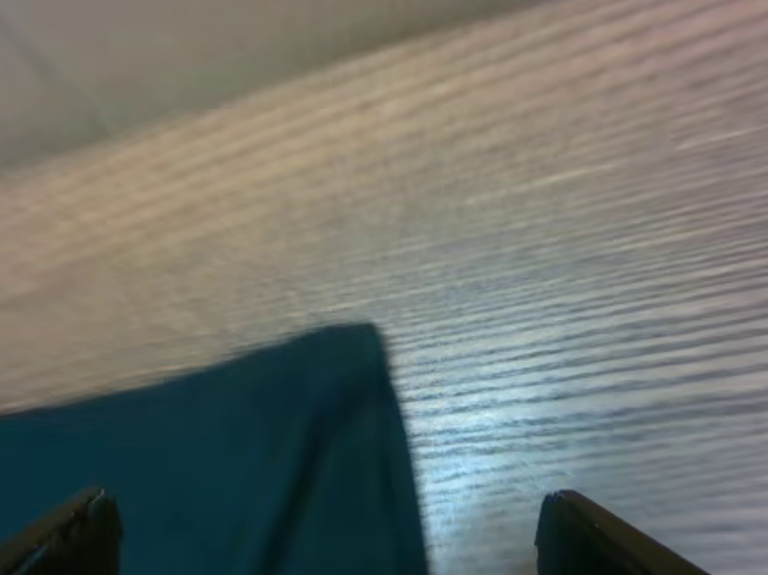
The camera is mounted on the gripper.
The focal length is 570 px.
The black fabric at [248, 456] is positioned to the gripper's left.
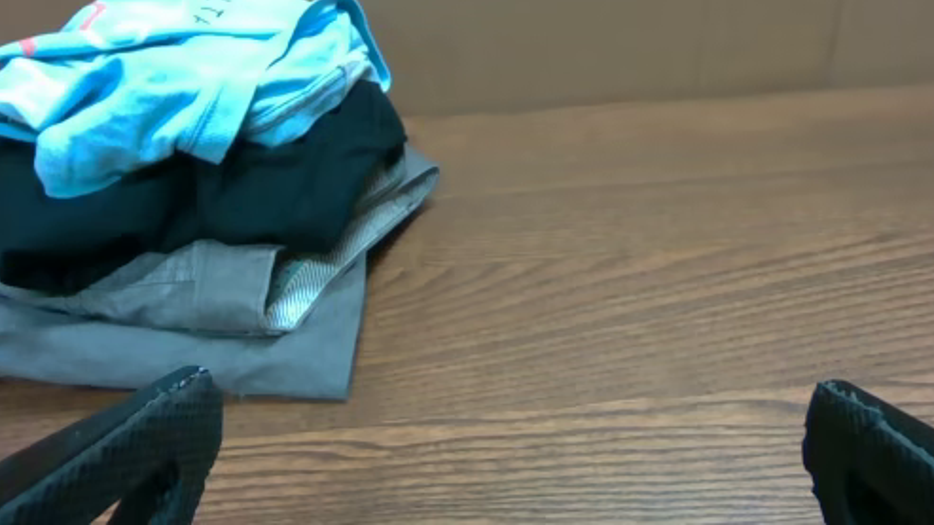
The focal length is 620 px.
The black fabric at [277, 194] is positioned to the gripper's left.
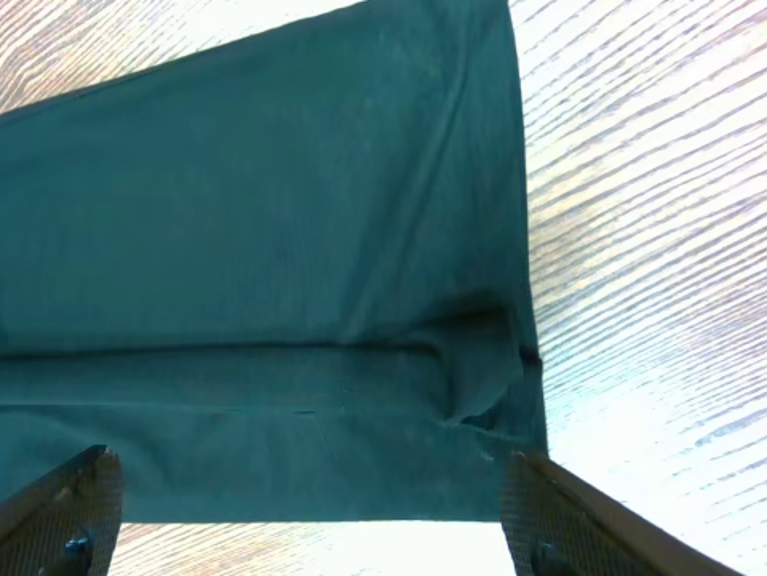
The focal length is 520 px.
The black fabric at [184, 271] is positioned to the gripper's left.
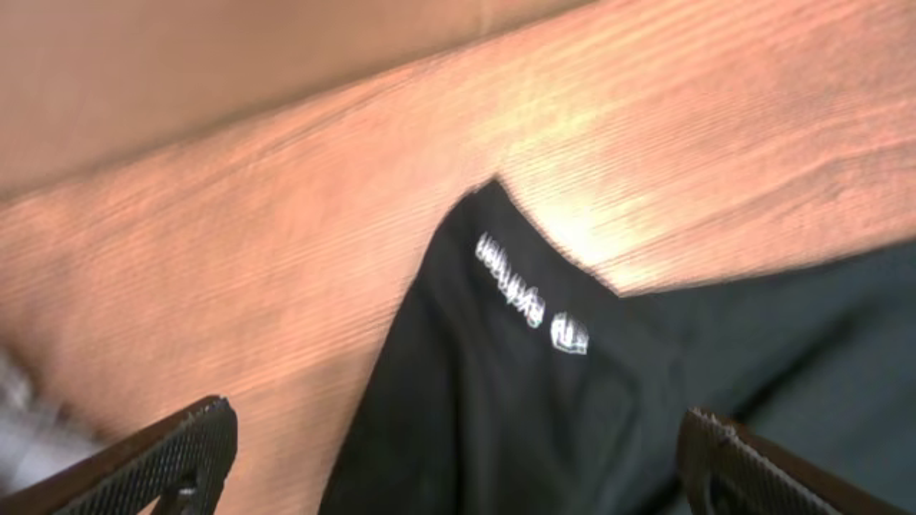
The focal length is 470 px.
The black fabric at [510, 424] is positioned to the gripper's right.
